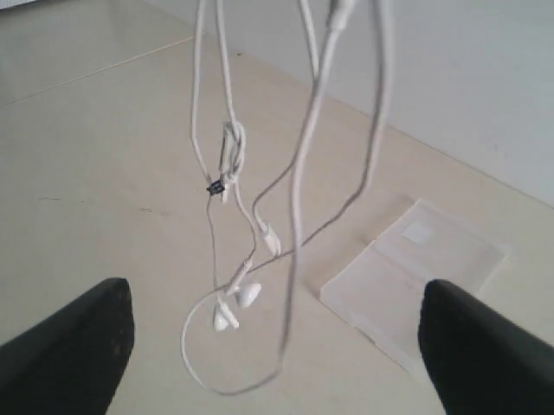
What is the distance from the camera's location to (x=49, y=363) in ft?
0.248

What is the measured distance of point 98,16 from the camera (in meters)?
0.941

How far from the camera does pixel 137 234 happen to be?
1.610 feet

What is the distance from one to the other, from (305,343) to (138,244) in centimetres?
21.6

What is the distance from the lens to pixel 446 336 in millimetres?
93

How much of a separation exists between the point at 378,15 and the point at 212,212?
0.337 meters

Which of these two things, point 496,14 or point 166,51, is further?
point 166,51

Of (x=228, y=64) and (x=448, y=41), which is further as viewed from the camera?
(x=228, y=64)

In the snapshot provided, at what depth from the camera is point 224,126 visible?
0.623m

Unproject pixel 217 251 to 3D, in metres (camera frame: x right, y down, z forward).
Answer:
(-0.064, 0.068, 0.474)

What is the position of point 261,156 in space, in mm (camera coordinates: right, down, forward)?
(-19, -48, 597)

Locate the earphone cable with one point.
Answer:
(296, 199)

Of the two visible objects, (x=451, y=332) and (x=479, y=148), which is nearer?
(x=451, y=332)

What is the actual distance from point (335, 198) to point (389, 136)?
0.519ft

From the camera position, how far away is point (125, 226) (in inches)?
19.70

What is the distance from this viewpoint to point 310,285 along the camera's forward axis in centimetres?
44.0

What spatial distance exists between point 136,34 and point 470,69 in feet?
2.150

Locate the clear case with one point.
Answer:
(415, 269)

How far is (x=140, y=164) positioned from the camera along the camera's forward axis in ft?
1.905
